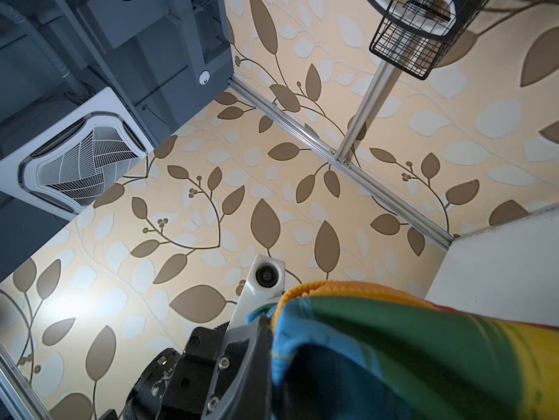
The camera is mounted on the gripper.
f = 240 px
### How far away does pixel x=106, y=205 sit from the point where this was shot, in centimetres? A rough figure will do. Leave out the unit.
74

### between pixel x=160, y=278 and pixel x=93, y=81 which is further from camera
pixel x=93, y=81

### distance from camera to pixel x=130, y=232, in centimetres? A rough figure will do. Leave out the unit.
72

